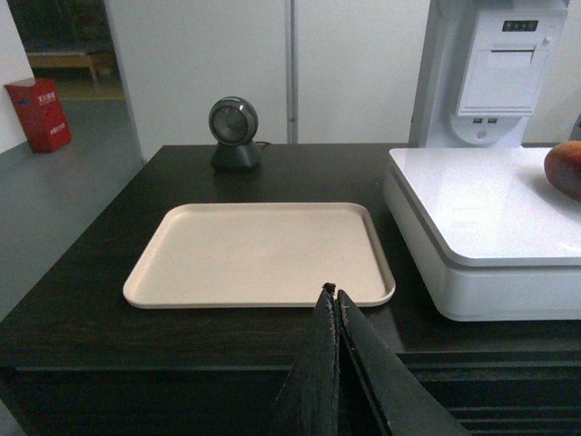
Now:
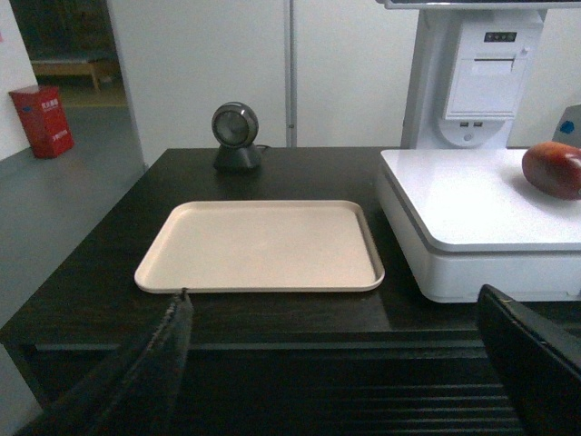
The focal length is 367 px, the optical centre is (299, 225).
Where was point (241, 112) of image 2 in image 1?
[240, 107]
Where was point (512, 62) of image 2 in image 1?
[532, 53]
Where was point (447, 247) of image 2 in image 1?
[467, 261]
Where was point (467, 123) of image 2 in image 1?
[480, 120]
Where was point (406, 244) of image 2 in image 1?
[418, 254]
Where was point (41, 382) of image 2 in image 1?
[22, 406]
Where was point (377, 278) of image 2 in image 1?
[387, 291]
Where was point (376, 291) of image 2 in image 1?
[386, 305]
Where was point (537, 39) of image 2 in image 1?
[561, 28]
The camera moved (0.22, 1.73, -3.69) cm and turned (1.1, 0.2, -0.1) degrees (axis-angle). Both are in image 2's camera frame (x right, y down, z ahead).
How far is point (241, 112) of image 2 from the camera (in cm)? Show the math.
Match in image 1: (240, 107)
Lens distortion: small
With the camera's turn undone = (240, 107) rotated by (-1.1, -0.2, 0.1) degrees = (239, 115)
Shift in y = 115 - 112 = 3 px, too small to triangulate
Depth by eye ~ 70.7 cm
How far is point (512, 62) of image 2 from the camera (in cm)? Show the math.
Match in image 1: (532, 53)
Lens distortion: small
With the camera's turn undone = (532, 53) rotated by (-1.1, -0.2, 0.1) degrees = (528, 62)
Shift in x = 528 - 512 = 16 px
Pixels from centre = 528 - 299 = 229 px
Depth = (focal length * move right - pixels from centre * move ahead) / shift = (367 * 0.22 - 229 * (-3.69)) / 16 = (80.74 - (-845.01)) / 16 = 925.75 / 16 = 57.9 cm
